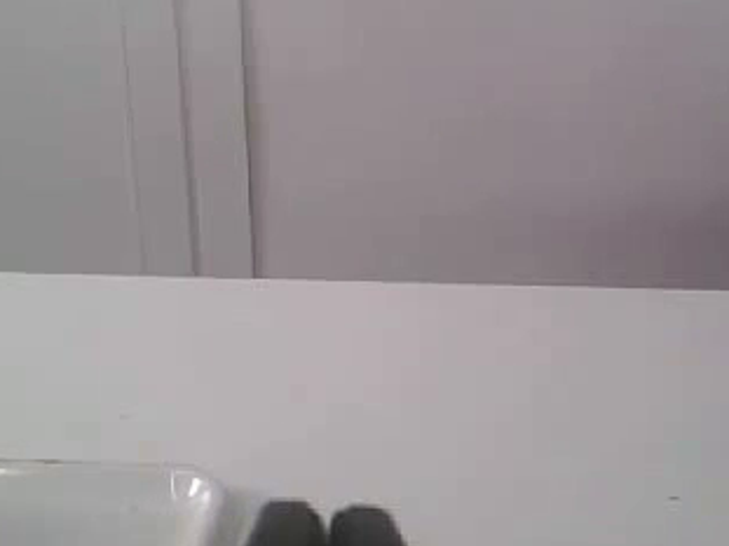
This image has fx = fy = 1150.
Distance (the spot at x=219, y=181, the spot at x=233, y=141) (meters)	0.042
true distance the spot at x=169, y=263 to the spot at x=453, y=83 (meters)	0.322
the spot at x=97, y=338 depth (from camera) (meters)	0.707
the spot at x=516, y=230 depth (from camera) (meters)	1.056
